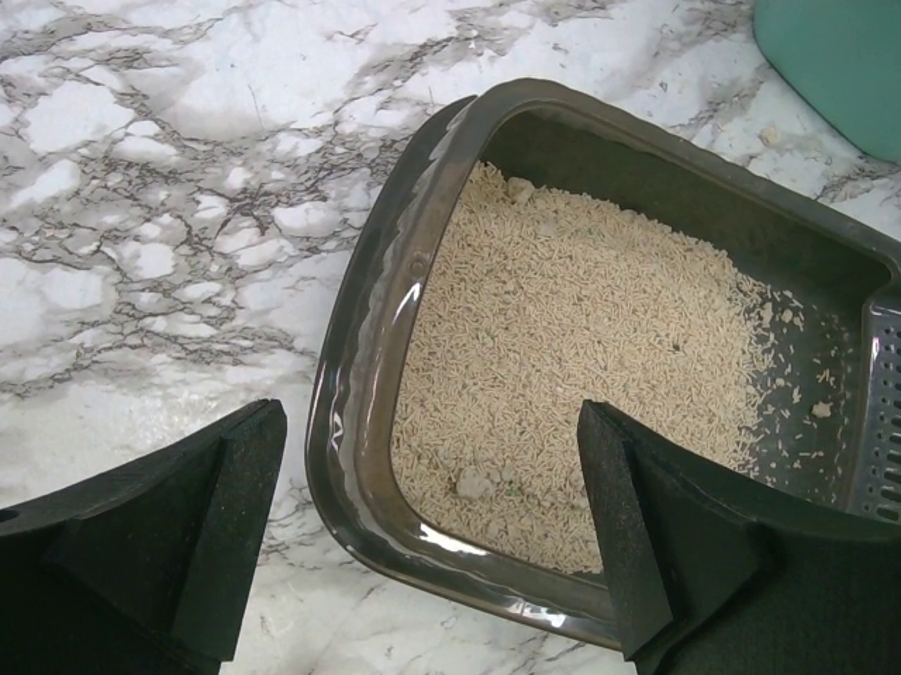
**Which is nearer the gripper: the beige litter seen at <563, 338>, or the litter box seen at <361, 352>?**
Of the beige litter seen at <563, 338> and the litter box seen at <361, 352>, the one the claw is nearest to is the litter box.

